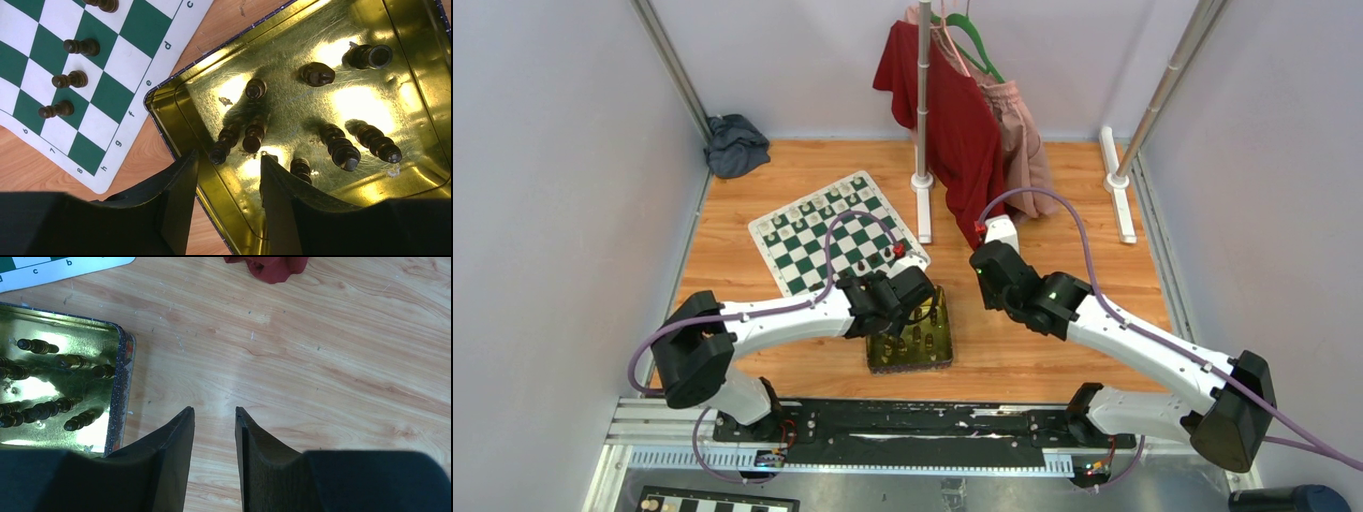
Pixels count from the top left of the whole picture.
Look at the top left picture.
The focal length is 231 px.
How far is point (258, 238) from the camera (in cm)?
22.1
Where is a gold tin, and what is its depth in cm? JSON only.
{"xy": [297, 111], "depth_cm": 18.5}
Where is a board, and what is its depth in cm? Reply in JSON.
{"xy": [135, 60], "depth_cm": 20.1}
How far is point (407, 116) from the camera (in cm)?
17.0
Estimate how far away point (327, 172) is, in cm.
19.5
